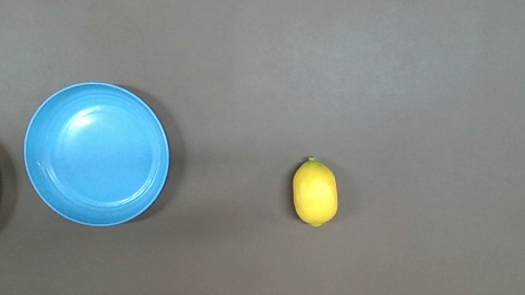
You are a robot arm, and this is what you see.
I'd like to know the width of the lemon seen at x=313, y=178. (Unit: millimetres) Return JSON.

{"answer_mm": 57}

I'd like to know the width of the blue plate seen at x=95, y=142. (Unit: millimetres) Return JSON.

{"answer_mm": 200}

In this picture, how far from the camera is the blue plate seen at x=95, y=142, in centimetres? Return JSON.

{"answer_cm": 59.7}

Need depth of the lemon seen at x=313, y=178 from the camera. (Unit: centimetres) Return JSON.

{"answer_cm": 55.5}

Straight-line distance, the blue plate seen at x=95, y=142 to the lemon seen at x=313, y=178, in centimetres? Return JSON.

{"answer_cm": 31.2}

